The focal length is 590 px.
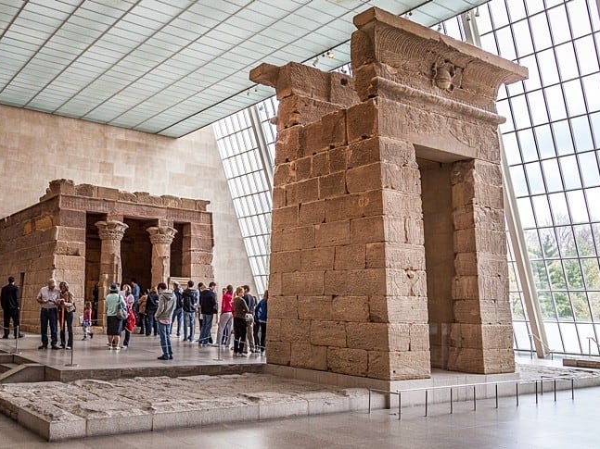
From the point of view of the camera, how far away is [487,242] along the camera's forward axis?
35.1ft

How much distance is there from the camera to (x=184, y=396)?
25.4 ft

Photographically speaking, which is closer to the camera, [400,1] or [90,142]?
[400,1]

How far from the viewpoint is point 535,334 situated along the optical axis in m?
20.8

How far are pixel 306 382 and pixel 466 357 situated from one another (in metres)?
2.88

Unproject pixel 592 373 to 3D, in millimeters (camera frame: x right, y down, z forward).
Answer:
(5983, 3060, 12366)

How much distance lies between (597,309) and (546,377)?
9972 millimetres

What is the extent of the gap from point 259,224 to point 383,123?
2421 centimetres

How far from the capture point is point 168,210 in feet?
63.7

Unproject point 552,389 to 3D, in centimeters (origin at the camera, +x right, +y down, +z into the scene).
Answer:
(444, 291, 1061)

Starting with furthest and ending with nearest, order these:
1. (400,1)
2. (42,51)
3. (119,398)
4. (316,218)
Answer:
(42,51) → (400,1) → (316,218) → (119,398)

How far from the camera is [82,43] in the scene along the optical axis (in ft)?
67.1

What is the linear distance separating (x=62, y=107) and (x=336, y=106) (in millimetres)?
19503

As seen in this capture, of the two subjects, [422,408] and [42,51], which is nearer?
[422,408]

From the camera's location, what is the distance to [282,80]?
11.5 metres

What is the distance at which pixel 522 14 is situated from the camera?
19151 millimetres

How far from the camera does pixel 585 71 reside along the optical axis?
18.3 meters

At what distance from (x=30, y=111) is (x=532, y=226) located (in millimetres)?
22431

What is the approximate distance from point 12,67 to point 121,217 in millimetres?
9272

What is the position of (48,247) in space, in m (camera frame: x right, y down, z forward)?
(-7.14, 0.66, 16.71)

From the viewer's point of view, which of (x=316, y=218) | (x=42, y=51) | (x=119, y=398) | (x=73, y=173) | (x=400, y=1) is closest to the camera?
(x=119, y=398)

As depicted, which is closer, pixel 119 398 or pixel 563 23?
pixel 119 398

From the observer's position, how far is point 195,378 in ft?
32.0
